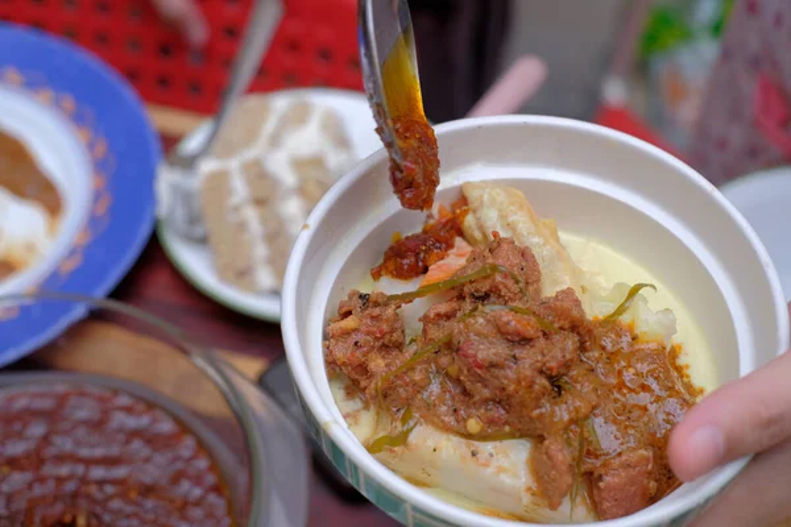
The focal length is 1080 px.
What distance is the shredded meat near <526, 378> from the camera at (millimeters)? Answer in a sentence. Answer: That's 310 millimeters.
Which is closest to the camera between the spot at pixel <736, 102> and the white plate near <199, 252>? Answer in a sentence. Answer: The white plate near <199, 252> is closer to the camera.
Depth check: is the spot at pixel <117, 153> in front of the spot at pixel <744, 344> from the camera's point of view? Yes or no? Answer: no
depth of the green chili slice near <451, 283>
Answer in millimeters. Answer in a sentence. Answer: It's about 331 millimeters away.
